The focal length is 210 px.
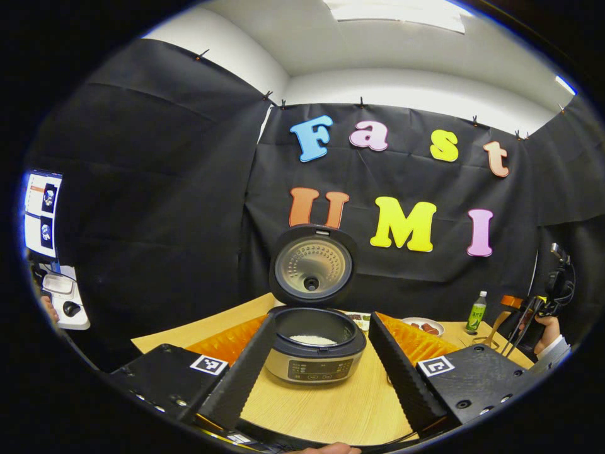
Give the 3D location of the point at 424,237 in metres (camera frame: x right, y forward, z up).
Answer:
(0.672, 0.968, -0.066)

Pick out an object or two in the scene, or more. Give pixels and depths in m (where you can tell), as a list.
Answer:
- pale wooden table (332, 410)
- round silver-and-black rice cooker (314, 362): 0.312 m

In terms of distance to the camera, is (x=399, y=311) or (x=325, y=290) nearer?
(x=325, y=290)

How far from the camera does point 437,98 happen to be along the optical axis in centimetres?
94.0

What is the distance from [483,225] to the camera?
806 millimetres

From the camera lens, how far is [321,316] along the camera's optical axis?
0.51m

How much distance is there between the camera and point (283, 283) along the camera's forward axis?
51.7cm

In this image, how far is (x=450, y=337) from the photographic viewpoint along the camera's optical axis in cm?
53.4

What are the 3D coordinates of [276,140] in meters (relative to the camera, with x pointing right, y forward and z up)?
(-0.186, 1.216, 0.646)

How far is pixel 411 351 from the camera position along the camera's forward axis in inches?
3.16

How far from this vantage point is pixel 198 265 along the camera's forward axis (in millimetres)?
995

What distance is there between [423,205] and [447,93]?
3.759 ft

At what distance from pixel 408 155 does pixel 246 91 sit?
1153 mm

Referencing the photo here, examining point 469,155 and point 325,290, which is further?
point 469,155

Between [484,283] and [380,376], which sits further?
[484,283]

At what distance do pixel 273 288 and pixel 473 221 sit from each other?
1.12 m

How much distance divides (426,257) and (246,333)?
110.6 centimetres

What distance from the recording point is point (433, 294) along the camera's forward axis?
35.31 inches
